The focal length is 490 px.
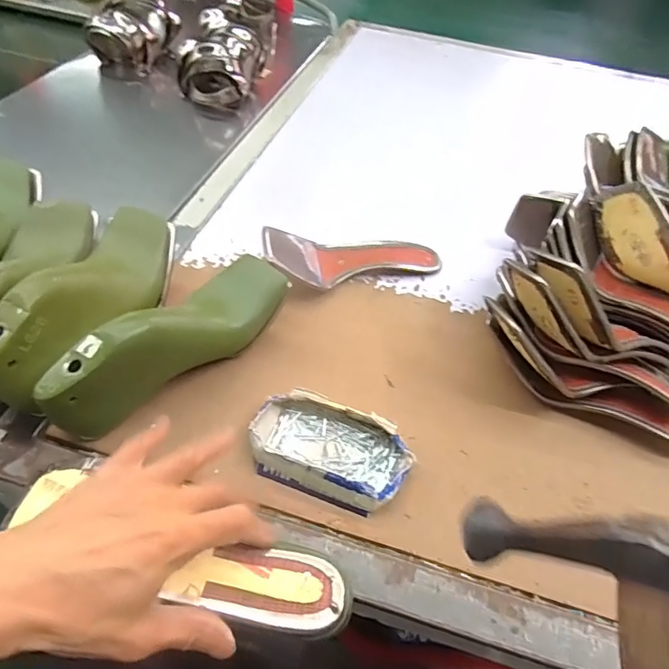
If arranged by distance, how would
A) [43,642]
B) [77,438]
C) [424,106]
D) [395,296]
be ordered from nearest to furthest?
1. [43,642]
2. [77,438]
3. [395,296]
4. [424,106]

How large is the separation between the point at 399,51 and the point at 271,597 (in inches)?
40.52

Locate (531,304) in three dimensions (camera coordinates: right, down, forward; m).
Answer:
(0.177, -0.027, 0.445)

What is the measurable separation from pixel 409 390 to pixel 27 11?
4.291 feet

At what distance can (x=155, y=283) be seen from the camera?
50.5 cm

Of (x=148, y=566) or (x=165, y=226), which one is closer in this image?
(x=148, y=566)

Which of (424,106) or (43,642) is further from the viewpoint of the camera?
(424,106)

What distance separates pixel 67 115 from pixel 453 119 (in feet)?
2.231

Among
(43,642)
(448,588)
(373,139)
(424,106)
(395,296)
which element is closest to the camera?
(43,642)

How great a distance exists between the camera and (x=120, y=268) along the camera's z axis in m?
0.495

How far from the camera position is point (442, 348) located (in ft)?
1.703

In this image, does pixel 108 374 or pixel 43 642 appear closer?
pixel 43 642

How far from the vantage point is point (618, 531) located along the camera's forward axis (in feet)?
0.631

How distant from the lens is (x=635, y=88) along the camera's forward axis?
102.8 centimetres

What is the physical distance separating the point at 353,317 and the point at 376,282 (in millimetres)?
65

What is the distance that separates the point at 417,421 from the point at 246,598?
8.75 inches

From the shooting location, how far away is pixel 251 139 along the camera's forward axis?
2.487 ft

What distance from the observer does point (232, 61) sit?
2.548 ft

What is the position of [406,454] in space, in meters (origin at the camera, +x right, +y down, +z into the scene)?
(0.062, 0.102, 0.420)

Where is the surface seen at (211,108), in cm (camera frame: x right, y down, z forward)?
(-20.7, -38.1, 83.3)

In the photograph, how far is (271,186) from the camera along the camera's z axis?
67.5cm

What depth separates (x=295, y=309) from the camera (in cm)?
52.3

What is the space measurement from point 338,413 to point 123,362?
0.186 metres
